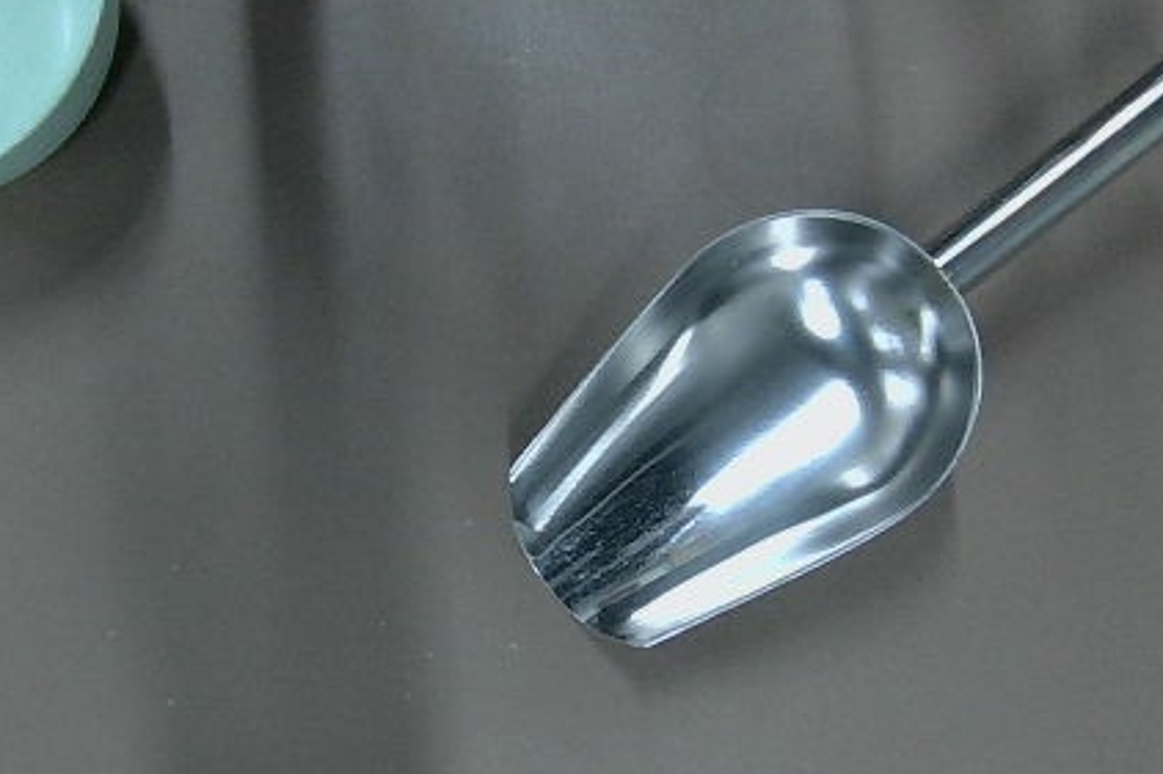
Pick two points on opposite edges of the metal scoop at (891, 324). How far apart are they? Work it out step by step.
Real size ≈ 7.8 cm
Edges: (781, 214), (974, 407)
Size in the image = √((974 - 781)² + (407 - 214)²) = 273 px
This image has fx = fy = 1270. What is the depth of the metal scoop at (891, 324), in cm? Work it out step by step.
Depth = focal length × real size / size in the image = 1270 × 7.8 / 273 = 36.3 cm
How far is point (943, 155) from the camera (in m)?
0.41
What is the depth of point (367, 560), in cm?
41.7
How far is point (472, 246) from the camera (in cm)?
41.8
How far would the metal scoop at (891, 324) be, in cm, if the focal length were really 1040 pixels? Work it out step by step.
Depth = focal length × real size / size in the image = 1040 × 7.8 / 273 = 29.7 cm
